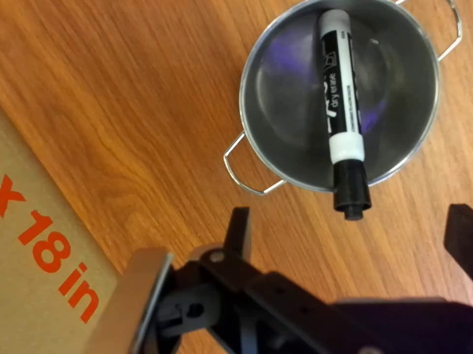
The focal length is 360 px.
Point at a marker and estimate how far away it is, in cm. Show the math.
Position in the image: (342, 88)
Opposite edges: (327, 116), (358, 114)
Size in the image = √((358 - 327)² + (116 - 114)²) = 31 px
Actual size ≈ 1.6 cm
Distance from the camera = focal length · actual size / size in the image = 360 · 1.6 / 31 = 18.6 cm
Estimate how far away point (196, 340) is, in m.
0.320
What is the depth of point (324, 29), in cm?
21.0
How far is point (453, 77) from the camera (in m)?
0.241
